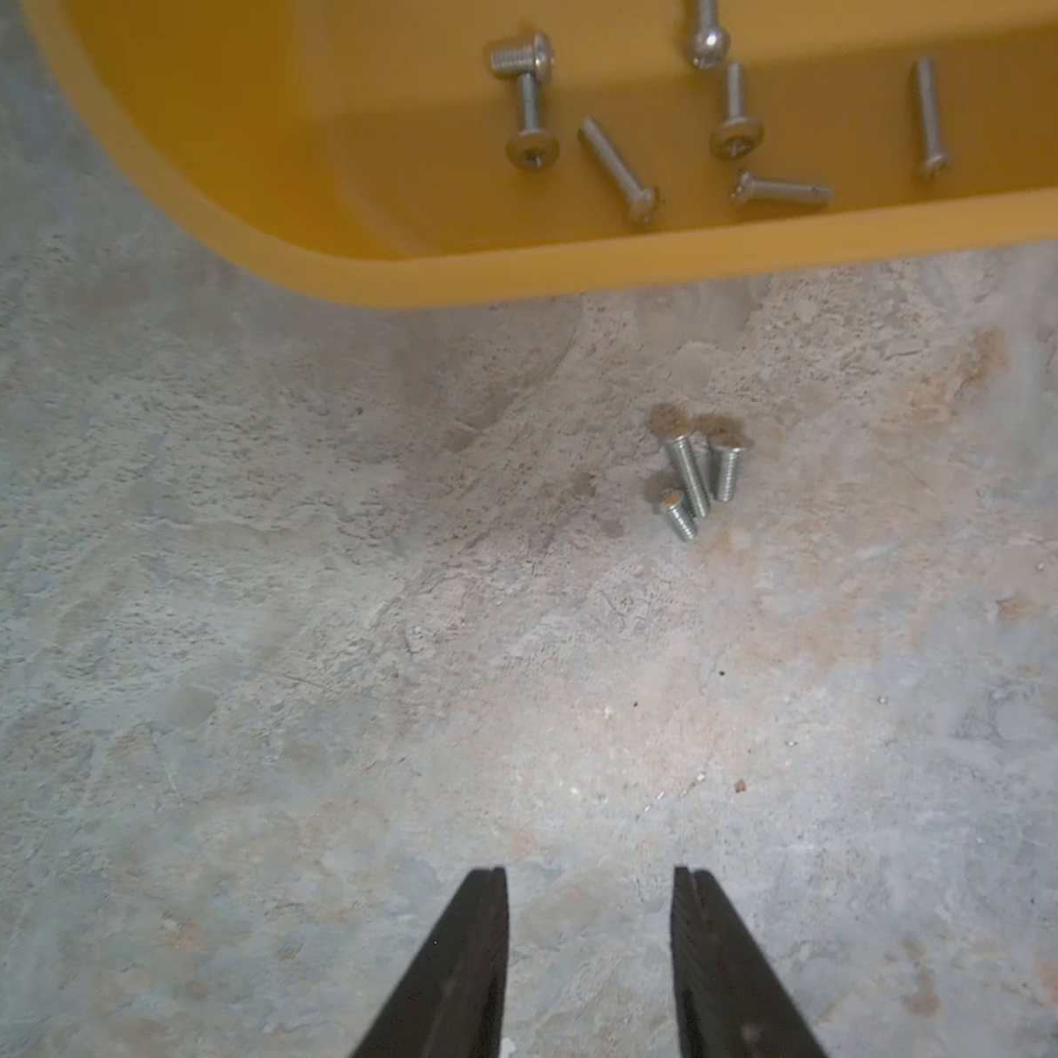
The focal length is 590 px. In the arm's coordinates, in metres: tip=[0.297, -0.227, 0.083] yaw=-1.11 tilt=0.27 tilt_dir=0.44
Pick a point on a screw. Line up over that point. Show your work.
Screw: at (643, 196)
Spot straight below the gripper: (598, 687)
Gap right in the image ≈ 0.011 m
Gap up in the image ≈ 0.114 m
Image right, in the arm's axes = (cos(yaw), sin(yaw)) = (cos(-1.11), sin(-1.11)) = (0.445, -0.896)
Image up, in the arm's axes = (-sin(yaw), cos(yaw)) = (0.896, 0.445)
Move = gap right × image right + gap up × image up = 0.011 × (0.445, -0.896) + 0.114 × (0.896, 0.445) = (0.107, 0.041) m
Goal = tip + move = (0.297, -0.227) + (0.107, 0.041) = (0.404, -0.186) m
Distance to move = √(0.107² + 0.041²) = 0.115 m
Lined up before the move (within 0.02 m)? 0.115 ≥ 0.02, so no
